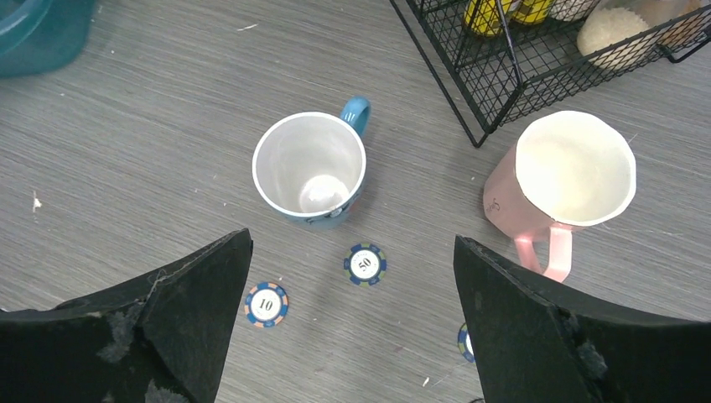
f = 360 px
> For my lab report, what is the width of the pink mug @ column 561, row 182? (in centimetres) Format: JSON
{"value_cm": 7.3}
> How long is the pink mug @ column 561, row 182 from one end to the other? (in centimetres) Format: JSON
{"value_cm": 10.9}
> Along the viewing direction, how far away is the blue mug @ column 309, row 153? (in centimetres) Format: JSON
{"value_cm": 32.0}
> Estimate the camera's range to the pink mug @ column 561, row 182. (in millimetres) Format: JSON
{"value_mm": 273}
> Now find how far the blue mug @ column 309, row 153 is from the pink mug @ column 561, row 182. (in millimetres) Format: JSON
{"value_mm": 204}
